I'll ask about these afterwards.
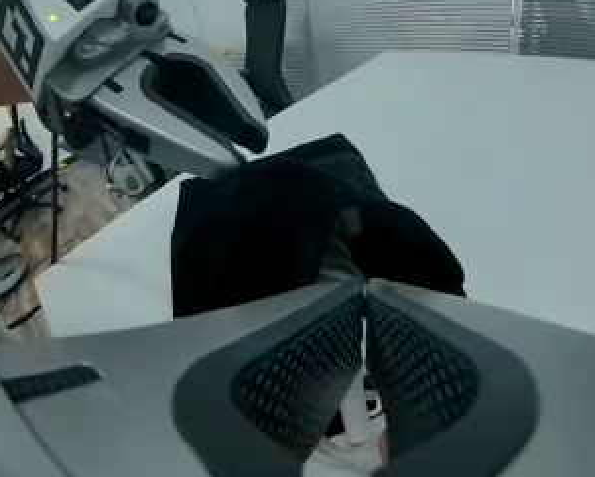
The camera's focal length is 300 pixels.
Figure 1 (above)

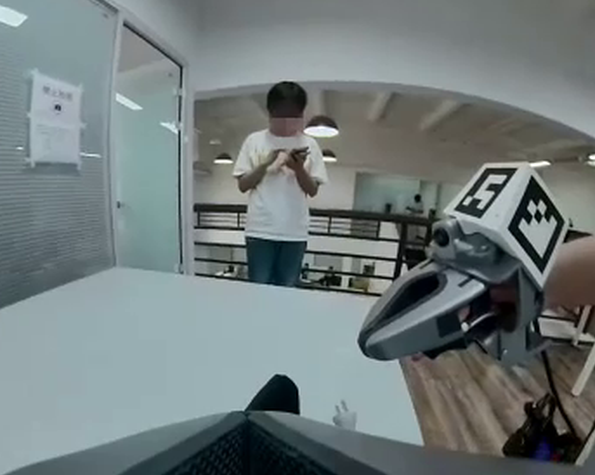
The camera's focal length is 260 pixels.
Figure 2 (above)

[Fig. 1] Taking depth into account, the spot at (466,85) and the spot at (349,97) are 24.4 centimetres apart.
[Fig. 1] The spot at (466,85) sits 47.2 centimetres from the camera.
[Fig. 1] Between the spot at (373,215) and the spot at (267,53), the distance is 137.3 centimetres.
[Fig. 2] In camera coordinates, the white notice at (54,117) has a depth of 95.7 centimetres.
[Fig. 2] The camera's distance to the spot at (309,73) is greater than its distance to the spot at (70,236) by 115.1 centimetres.
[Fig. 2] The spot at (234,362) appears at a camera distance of 40.1 centimetres.
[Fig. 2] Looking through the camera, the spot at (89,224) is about 124.0 centimetres away.
